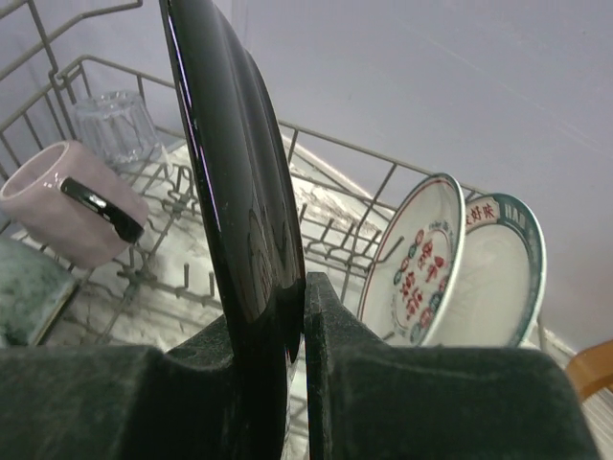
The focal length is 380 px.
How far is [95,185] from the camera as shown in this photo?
0.31 meters

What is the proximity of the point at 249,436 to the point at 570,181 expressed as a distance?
446 mm

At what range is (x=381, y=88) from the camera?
0.47 m

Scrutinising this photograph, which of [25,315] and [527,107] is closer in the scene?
[25,315]

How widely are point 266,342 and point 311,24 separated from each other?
486mm

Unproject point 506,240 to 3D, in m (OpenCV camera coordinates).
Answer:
(0.176, 0.007, 0.332)

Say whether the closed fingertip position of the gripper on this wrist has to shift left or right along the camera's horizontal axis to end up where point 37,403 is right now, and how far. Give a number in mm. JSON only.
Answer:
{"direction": "left", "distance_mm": 16}

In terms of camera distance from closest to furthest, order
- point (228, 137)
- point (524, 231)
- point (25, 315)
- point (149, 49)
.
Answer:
point (228, 137)
point (25, 315)
point (524, 231)
point (149, 49)

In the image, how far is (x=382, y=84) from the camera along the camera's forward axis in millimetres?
467

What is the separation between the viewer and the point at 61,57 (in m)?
0.39

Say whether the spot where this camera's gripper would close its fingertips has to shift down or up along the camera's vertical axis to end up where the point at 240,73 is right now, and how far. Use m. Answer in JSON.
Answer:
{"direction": "up", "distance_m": 0.059}

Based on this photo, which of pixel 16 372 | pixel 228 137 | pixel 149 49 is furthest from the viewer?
pixel 149 49

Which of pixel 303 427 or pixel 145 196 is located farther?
pixel 145 196

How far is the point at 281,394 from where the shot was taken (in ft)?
0.31

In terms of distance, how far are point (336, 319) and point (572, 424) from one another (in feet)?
0.22

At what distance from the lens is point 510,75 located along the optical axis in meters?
0.38

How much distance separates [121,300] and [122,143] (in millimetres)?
164

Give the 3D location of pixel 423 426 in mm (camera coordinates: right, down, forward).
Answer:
(9, 16, 30)

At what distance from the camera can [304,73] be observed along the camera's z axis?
528 millimetres

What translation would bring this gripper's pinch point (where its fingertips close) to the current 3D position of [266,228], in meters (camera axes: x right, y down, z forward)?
(-0.004, -0.019, -0.055)

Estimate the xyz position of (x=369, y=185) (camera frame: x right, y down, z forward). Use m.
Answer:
(0.093, -0.071, 0.577)

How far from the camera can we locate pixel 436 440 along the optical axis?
0.03 meters

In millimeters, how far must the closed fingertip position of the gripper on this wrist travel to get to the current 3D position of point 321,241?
361

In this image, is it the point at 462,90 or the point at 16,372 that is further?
the point at 462,90

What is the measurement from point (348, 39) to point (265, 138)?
413 millimetres

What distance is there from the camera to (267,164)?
106mm

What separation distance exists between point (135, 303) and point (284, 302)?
0.36 m
